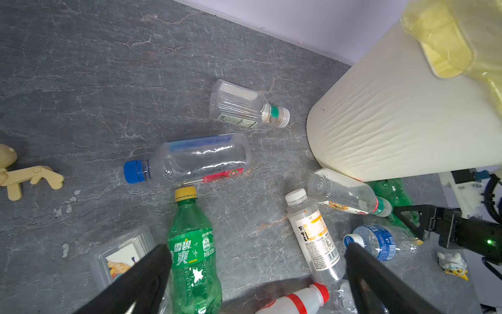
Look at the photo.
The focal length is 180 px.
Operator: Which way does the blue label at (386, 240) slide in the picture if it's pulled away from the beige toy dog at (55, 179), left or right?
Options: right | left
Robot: right
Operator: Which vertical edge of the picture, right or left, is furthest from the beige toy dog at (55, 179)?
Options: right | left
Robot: right
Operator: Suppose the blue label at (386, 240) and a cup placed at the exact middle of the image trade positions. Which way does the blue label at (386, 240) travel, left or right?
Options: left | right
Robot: left
